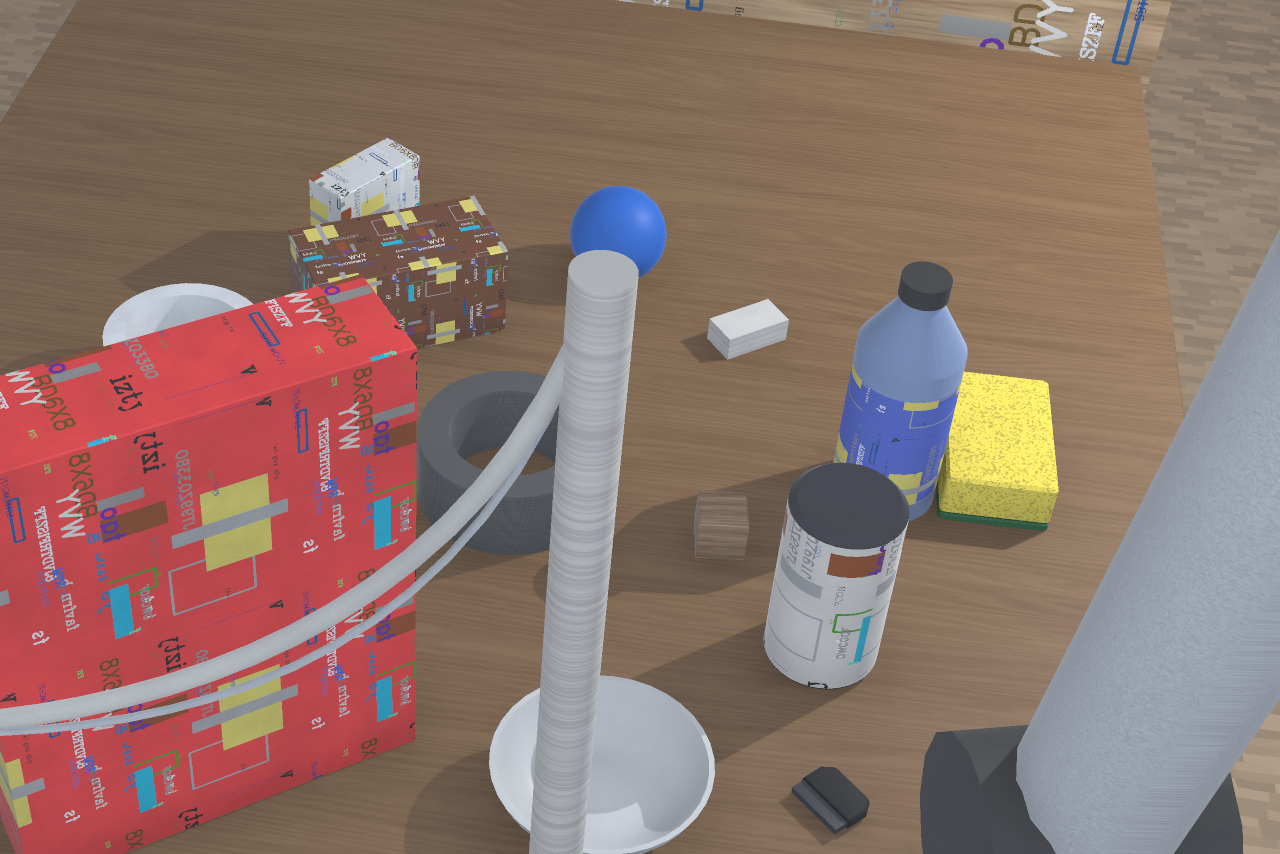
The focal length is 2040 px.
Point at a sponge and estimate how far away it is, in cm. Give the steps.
Pixel: (999, 454)
Edges: (946, 444), (1054, 457)
Size in the image = √((1054 - 946)² + (457 - 444)²) = 109 px
Physical size ≈ 6.8 cm
Depth = focal length · physical size / size in the image = 2040 · 6.8 / 109 = 127.3 cm
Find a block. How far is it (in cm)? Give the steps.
Pixel: (747, 329)
Edges: (710, 341), (785, 316)
Size in the image = √((785 - 710)² + (341 - 316)²) = 79 px
Physical size ≈ 5.4 cm
Depth = focal length · physical size / size in the image = 2040 · 5.4 / 79 = 139.4 cm
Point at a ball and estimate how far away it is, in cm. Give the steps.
Pixel: (620, 226)
Edges: (575, 211), (665, 243)
Size in the image = √((665 - 575)² + (243 - 211)²) = 96 px
Physical size ≈ 6.5 cm
Depth = focal length · physical size / size in the image = 2040 · 6.5 / 96 = 138.1 cm
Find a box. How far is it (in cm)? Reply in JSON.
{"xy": [414, 266], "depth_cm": 131.2}
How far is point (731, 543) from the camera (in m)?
1.223
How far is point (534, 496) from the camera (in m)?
1.192
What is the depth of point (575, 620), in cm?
79.3
